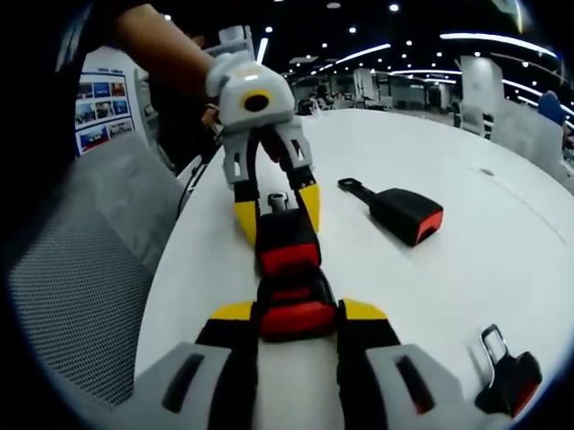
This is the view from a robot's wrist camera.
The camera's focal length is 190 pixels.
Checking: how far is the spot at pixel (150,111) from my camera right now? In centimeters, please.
Approximately 163.5 cm
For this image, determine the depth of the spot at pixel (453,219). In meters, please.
Approximately 0.167 m
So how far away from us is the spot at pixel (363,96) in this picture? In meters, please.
Approximately 4.317 m
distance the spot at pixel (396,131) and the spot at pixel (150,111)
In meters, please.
Approximately 2.475 m
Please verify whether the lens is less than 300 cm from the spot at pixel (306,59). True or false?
False
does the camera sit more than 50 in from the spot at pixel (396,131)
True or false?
False
